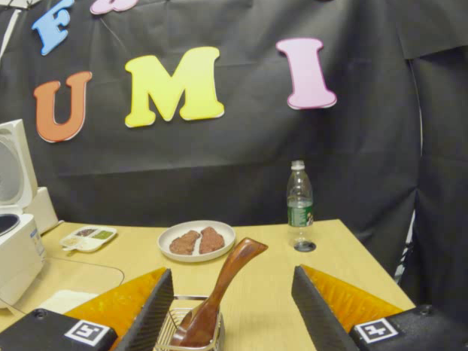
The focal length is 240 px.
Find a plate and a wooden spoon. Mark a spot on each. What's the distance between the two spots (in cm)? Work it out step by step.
Plate: at (182, 227), depth ≈ 65.5 cm
Wooden spoon: at (199, 324), depth ≈ 20.3 cm
Gap across the image ≈ 10.1 cm
Depth gap = 65.5 - 20.3 = 45.2 cm
Total distance = √(gap across the image² + depth gap²) = √(10.1² + 45.2²) = 46.3 cm
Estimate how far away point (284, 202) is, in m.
0.778
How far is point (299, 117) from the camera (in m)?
0.715
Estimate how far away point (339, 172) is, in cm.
74.3
